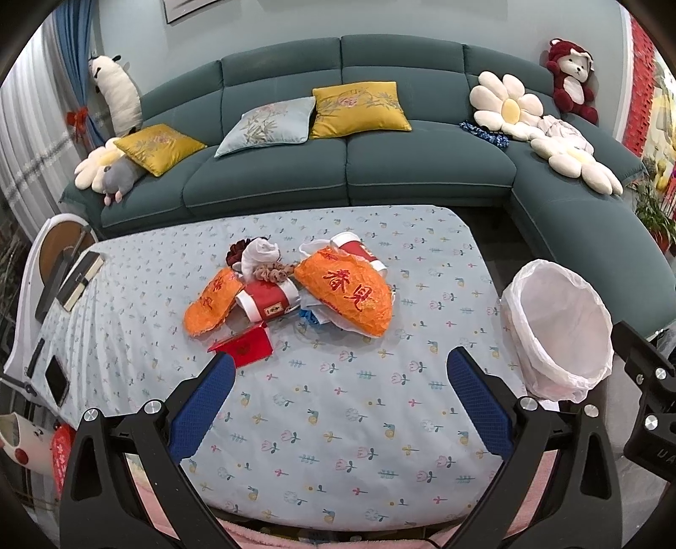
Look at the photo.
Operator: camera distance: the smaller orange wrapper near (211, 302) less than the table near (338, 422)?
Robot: No
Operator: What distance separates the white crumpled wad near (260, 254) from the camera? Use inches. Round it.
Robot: Around 16 in.
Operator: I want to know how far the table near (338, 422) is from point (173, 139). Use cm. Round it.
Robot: 153 cm or so.
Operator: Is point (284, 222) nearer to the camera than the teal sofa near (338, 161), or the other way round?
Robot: Point (284, 222).
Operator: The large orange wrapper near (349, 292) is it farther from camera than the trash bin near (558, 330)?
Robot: No
